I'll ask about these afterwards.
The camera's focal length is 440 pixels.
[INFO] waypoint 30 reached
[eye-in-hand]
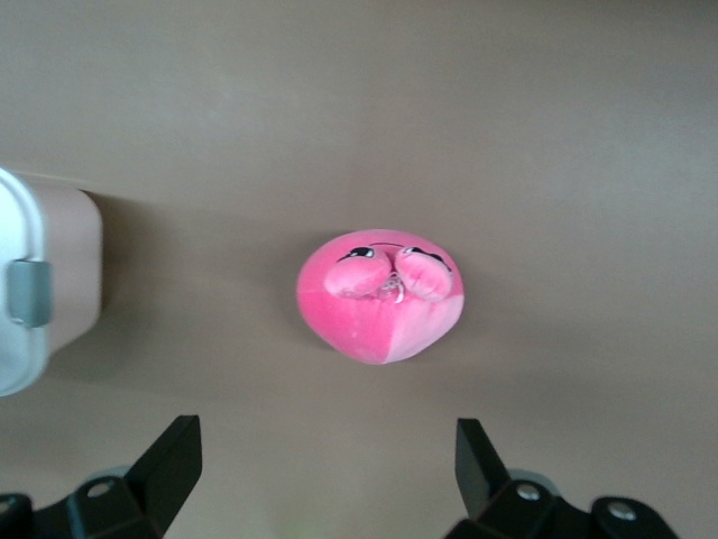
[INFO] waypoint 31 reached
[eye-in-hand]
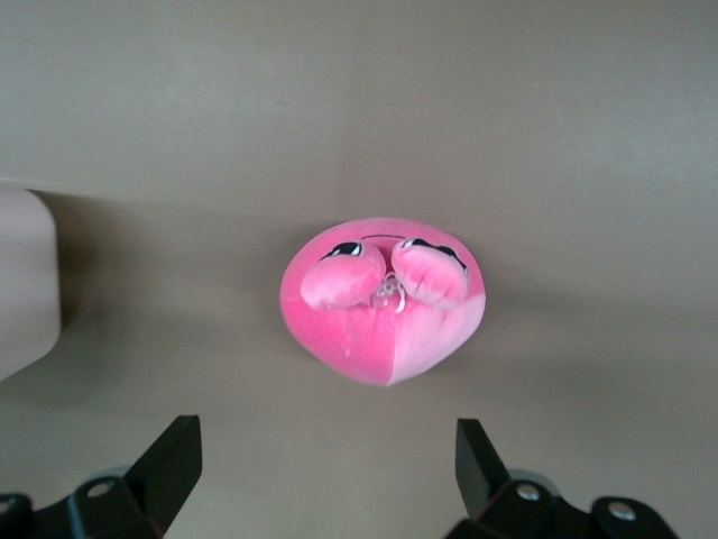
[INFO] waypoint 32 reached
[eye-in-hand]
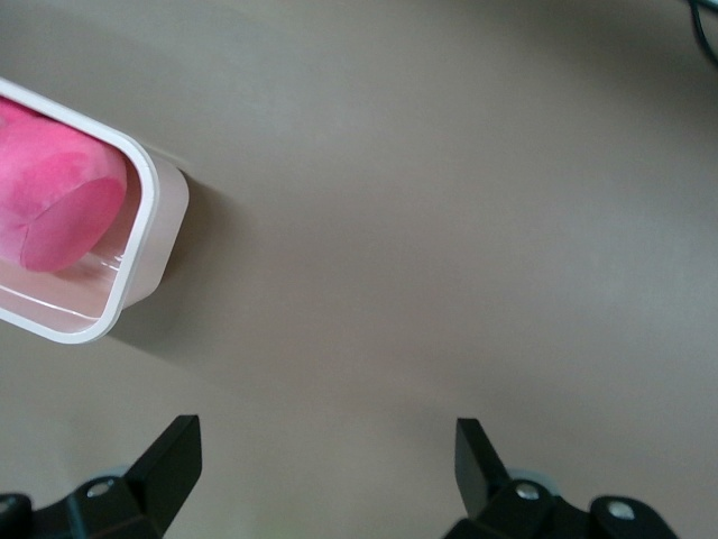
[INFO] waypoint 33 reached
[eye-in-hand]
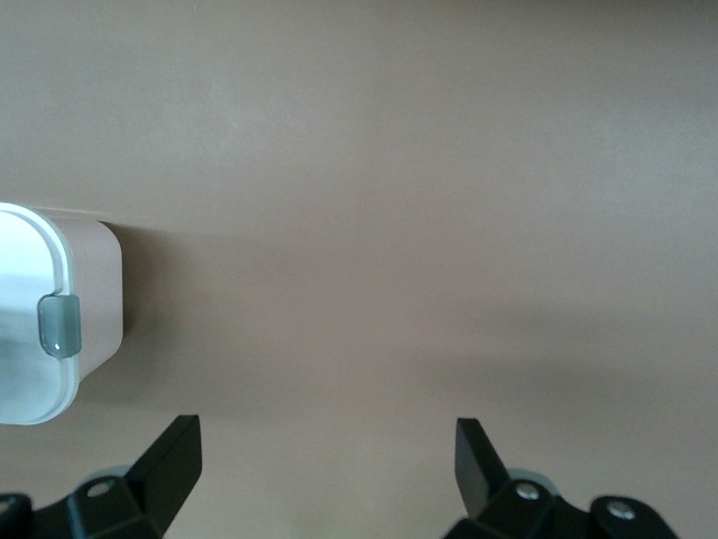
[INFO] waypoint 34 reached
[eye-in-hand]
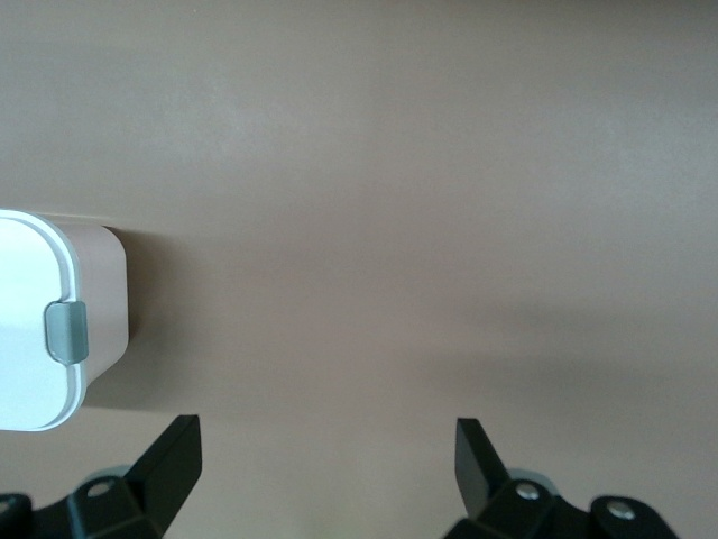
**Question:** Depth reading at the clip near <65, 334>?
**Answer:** Close to 43.3 cm.

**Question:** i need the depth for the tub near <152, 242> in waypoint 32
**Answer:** Estimated at 48.3 cm.

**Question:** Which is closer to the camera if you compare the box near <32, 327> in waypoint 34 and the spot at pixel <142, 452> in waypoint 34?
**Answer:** The box near <32, 327> in waypoint 34, I think.

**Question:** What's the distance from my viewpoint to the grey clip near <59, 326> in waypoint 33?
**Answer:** Depth: 43.3 cm.

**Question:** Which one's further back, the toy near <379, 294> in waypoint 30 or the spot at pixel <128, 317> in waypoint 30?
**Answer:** The spot at pixel <128, 317> in waypoint 30 sits farther back.

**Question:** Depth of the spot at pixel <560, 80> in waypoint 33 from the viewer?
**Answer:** Its depth is about 51.5 cm.

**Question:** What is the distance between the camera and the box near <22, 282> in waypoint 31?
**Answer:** The camera is 41.5 cm from the box near <22, 282> in waypoint 31.

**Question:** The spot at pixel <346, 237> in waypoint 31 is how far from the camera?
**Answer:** The camera is 34.1 cm from the spot at pixel <346, 237> in waypoint 31.

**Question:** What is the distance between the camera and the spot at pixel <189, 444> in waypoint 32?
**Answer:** Roughly 14.0 cm from the viewpoint.

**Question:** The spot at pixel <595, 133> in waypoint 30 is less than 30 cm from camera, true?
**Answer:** nope

